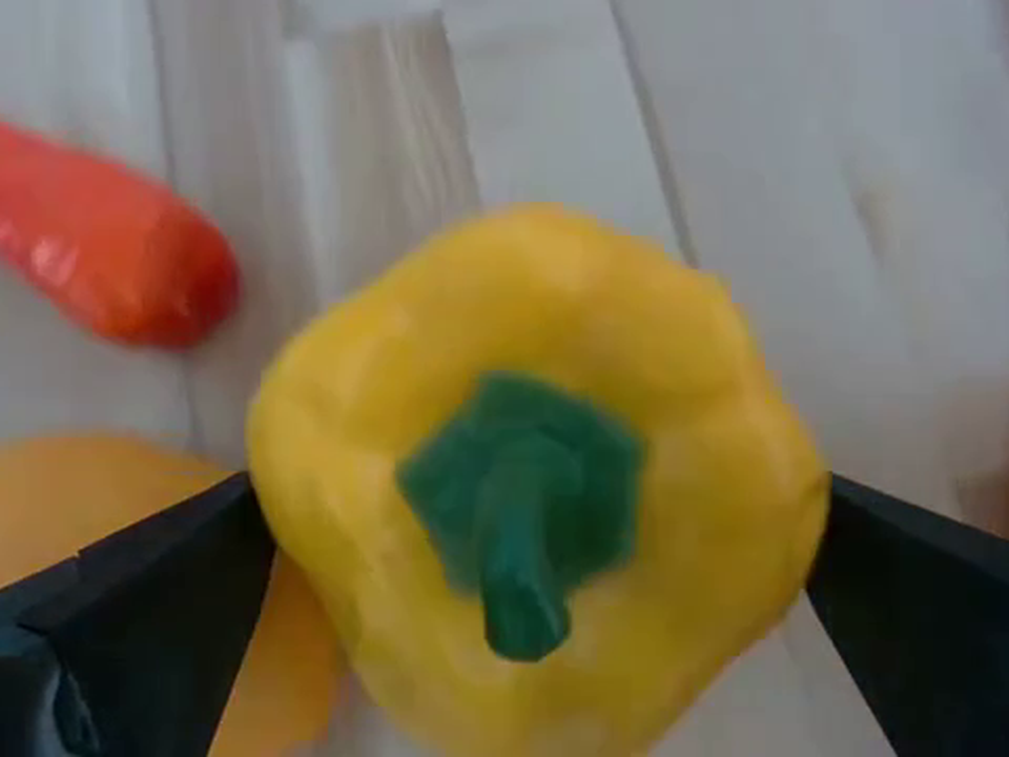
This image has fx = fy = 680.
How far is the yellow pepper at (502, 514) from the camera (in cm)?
8.4
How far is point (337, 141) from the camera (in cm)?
17.4
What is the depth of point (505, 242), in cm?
8.3
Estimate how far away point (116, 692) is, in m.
0.07
